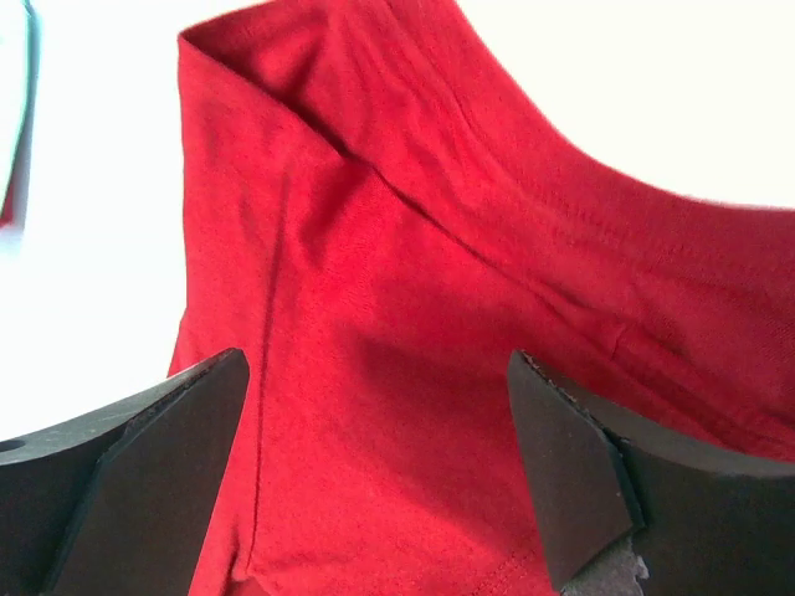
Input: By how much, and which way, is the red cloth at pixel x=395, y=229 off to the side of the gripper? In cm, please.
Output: right: 0.5
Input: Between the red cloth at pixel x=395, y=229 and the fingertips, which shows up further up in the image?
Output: the red cloth at pixel x=395, y=229
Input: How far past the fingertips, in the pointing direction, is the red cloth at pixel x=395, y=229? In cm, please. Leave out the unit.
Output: 4.6
